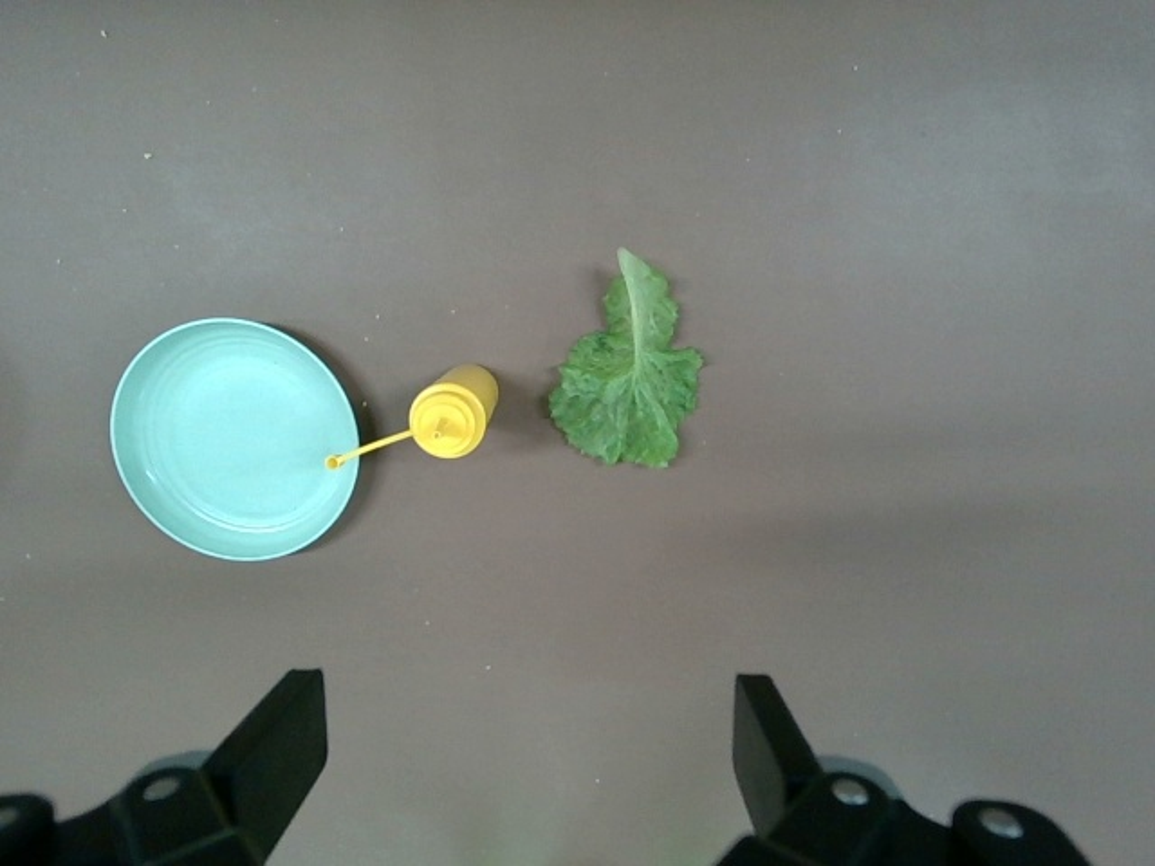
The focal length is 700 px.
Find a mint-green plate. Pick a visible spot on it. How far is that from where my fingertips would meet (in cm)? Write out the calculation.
Where the fingertips would meet: at (536, 690), depth ~ 16.4 cm
Mint-green plate: at (230, 415), depth ~ 57.0 cm
Ahead = object depth - fingertip depth = 57.0 - 16.4 = 40.6 cm
Right of the fingertips ~ -27.8 cm
Down from the fingertips ~ -7.6 cm
Distance = sqrt(ahead**2 + right**2 + down**2) = sqrt(40.6**2 + (-27.8)**2 + (-7.6)**2) = 49.8 cm
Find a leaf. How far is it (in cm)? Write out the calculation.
Location: (619, 405)
Edges: (595, 454), (673, 302)
Apparent span = sqrt((673 - 595)**2 + (454 - 302)**2) = 171 px
Actual span ~ 13.6 cm
Depth = focal length * actual span / apparent span = 700 * 13.6 / 171 = 55.7 cm
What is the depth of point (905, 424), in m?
0.576
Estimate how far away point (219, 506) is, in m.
0.583
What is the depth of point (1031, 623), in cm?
61.2
